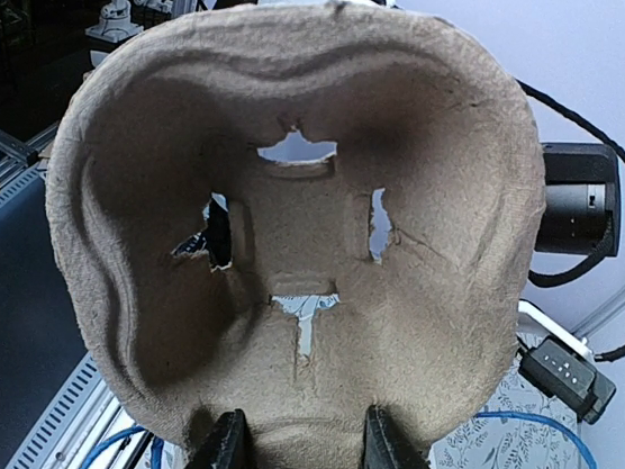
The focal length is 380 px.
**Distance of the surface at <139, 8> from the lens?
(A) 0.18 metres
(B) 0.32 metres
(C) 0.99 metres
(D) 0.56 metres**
(C) 0.99 metres

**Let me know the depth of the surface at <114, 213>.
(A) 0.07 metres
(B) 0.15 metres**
(A) 0.07 metres

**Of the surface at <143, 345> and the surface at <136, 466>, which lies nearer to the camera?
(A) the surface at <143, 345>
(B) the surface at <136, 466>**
(A) the surface at <143, 345>

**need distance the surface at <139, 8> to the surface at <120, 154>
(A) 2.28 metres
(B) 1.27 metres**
(B) 1.27 metres

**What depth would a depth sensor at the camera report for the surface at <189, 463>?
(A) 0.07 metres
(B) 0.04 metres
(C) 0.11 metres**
(A) 0.07 metres

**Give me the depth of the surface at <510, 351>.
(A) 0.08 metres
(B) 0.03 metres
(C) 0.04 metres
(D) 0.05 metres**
(A) 0.08 metres

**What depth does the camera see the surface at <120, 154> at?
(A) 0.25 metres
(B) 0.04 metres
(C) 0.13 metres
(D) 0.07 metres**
(D) 0.07 metres

